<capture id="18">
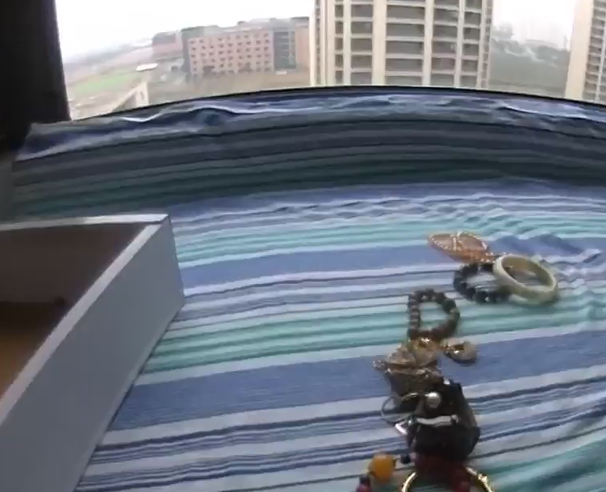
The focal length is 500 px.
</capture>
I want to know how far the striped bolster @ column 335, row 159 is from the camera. roughly 79.2 centimeters
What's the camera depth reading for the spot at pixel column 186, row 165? roughly 77.0 centimeters
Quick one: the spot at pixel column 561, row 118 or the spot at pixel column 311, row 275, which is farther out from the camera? the spot at pixel column 561, row 118
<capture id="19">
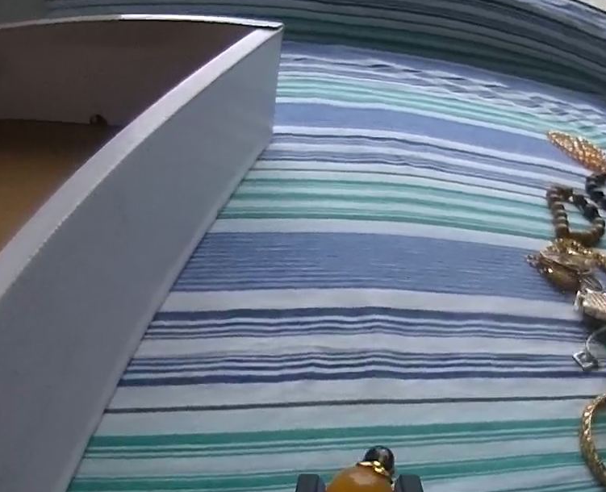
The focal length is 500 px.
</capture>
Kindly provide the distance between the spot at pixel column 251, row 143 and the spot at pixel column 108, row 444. roughly 23.1 centimeters
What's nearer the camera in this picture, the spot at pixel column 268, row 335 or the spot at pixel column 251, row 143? the spot at pixel column 268, row 335
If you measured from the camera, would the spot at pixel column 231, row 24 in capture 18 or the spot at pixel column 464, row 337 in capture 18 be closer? the spot at pixel column 464, row 337 in capture 18
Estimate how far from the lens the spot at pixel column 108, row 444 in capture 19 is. roughly 19.4 centimeters
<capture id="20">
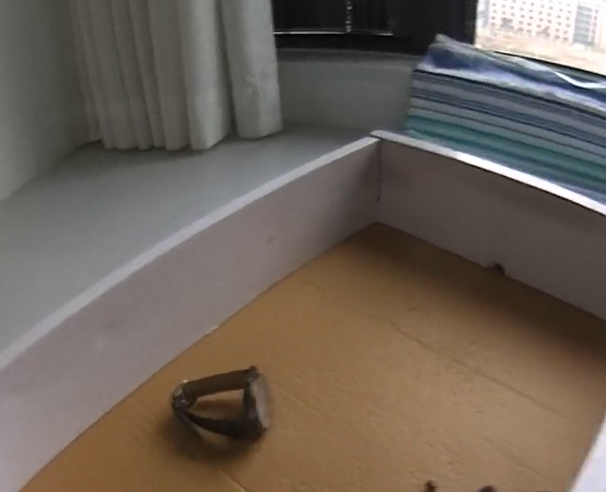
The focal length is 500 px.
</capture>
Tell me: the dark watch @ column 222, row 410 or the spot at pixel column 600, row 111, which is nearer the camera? the dark watch @ column 222, row 410
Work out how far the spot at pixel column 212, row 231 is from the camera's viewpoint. roughly 36.6 centimeters
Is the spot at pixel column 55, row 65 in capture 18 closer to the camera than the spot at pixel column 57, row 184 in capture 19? no
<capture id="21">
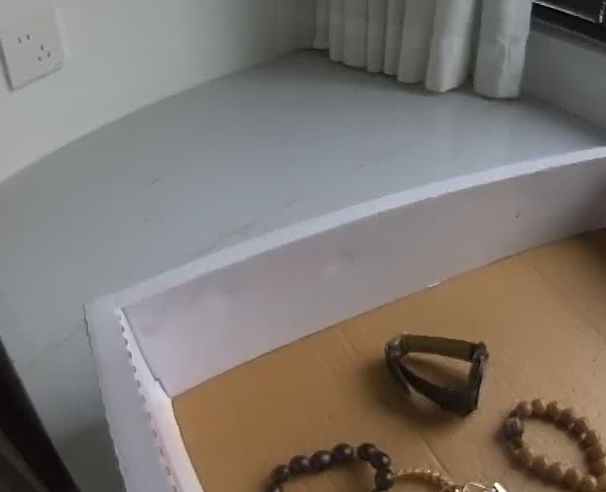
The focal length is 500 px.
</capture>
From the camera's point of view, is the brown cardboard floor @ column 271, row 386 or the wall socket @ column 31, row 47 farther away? the wall socket
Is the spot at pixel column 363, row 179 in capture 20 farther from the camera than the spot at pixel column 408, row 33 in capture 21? no
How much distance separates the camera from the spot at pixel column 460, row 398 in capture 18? roughly 34.3 centimeters
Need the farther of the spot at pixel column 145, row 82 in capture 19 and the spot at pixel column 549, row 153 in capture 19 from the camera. the spot at pixel column 549, row 153 in capture 19
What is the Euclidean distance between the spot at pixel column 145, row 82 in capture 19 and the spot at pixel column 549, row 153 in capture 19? roughly 38.4 centimeters
